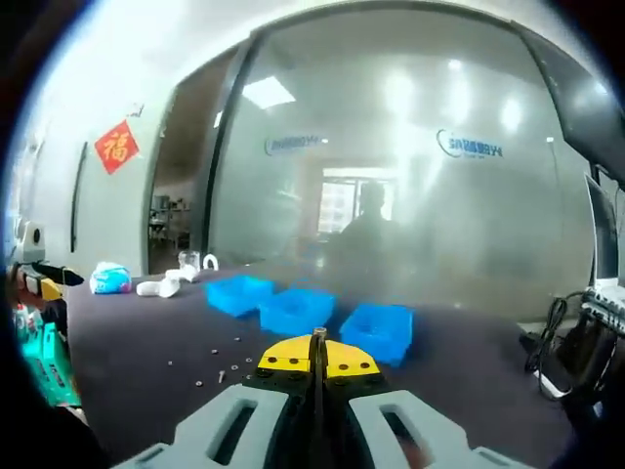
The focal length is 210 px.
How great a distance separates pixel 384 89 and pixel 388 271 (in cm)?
62.6

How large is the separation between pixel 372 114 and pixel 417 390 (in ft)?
2.41

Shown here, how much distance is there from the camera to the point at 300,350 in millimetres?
89

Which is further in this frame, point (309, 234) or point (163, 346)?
point (309, 234)

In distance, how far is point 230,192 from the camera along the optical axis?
0.83m

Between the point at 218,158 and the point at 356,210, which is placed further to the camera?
the point at 218,158

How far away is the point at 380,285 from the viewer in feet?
2.00

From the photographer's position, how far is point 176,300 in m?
0.41

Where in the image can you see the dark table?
[137,381]

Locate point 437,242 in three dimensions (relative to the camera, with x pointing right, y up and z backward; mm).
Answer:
(335, -6, -543)

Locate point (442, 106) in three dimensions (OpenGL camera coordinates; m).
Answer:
(0.396, 0.445, -0.496)

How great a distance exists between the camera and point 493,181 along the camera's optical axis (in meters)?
0.46

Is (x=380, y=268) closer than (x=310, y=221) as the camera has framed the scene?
Yes

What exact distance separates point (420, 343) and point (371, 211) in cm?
40.0

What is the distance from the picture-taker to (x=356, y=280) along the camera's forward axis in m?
0.64

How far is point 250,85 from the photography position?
0.79 meters

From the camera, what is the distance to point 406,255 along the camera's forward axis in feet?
1.90

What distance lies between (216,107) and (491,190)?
4.199 ft
